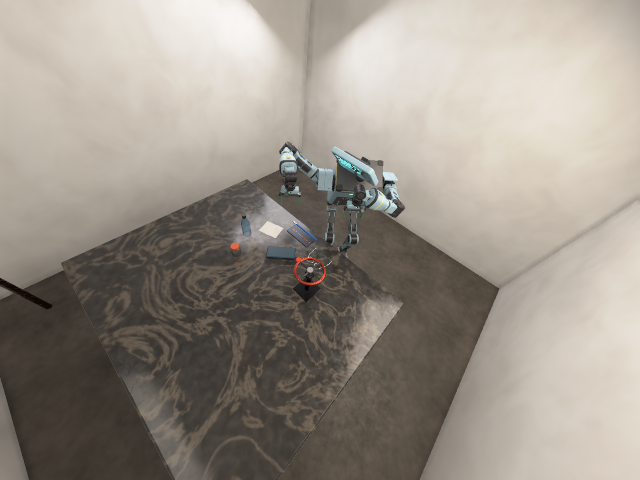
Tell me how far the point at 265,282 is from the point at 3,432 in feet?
5.877

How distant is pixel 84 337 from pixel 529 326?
3.365 m

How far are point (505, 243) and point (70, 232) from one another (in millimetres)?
4038

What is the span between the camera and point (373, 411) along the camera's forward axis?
5.684ft

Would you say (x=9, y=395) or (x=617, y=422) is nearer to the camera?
(x=617, y=422)

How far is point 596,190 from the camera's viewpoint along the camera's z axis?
1.683 metres

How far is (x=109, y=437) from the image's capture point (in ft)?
4.858

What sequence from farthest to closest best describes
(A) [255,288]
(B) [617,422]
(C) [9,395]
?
(C) [9,395], (A) [255,288], (B) [617,422]

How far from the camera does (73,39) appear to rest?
1.419 metres

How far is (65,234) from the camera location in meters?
1.981

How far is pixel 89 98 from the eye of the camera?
161.5cm

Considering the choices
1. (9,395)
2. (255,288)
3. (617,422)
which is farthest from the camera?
(9,395)

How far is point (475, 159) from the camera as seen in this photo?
6.876 feet

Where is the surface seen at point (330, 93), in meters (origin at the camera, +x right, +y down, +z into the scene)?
(0.126, -1.754, 2.751)

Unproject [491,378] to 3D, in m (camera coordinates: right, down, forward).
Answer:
(1.201, 0.970, 1.608)

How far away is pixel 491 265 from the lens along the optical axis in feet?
8.236

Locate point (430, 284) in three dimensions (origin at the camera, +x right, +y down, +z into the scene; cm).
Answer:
(120.9, 48.7, 251.3)

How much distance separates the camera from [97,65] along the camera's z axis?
1.553 metres

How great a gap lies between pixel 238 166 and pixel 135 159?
1081 millimetres

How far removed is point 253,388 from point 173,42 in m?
2.469

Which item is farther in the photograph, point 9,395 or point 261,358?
point 9,395

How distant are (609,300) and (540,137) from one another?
1.223 meters

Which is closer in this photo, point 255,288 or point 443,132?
point 255,288
